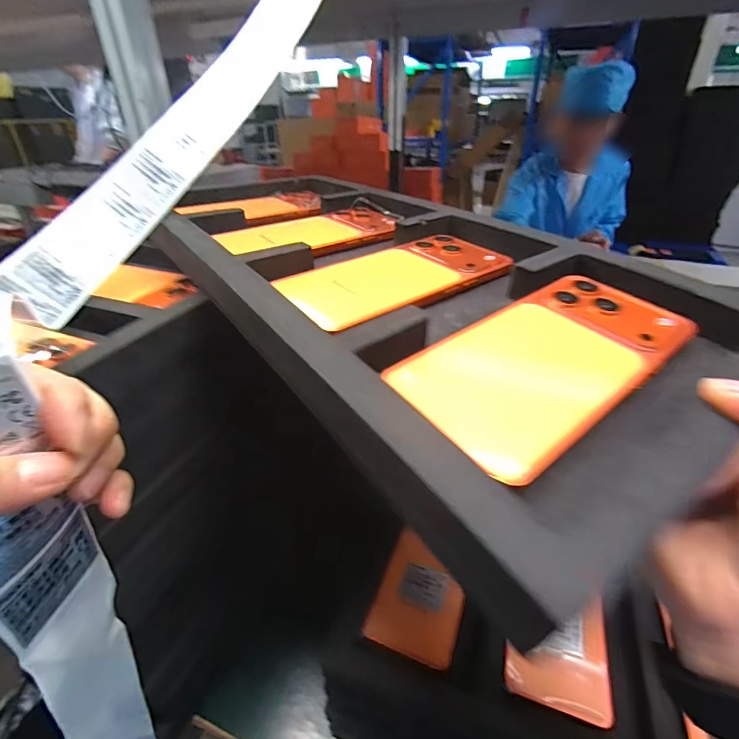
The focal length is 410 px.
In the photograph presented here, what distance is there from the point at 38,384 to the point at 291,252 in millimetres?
173

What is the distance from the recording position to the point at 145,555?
278mm

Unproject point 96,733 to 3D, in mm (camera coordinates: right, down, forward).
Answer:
(-178, 238, 267)

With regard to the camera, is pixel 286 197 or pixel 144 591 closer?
pixel 144 591

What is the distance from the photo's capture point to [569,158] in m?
1.383

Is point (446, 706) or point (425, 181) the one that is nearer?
point (446, 706)

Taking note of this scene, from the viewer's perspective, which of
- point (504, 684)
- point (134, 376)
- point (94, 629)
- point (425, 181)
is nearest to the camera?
point (94, 629)

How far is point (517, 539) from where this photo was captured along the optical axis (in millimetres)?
120

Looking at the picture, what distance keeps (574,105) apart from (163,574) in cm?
156.1

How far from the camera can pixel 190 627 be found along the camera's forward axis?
0.337 metres

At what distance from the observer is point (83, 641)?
7.65 inches

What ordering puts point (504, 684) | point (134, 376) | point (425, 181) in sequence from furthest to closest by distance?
point (425, 181)
point (504, 684)
point (134, 376)

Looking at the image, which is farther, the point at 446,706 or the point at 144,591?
the point at 446,706

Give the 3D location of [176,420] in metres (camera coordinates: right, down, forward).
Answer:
(-0.132, 0.035, 0.279)

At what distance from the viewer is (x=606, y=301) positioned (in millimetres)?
231

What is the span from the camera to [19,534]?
0.457 feet

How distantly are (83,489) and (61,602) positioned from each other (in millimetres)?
56

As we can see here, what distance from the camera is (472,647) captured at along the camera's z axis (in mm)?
336

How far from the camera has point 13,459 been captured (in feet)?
0.410

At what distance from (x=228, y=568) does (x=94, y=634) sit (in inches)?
6.65

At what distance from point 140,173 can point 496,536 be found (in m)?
0.355

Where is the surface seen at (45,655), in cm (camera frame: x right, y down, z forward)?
(-13.6, 12.0, 17.1)

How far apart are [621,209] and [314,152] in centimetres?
117.5
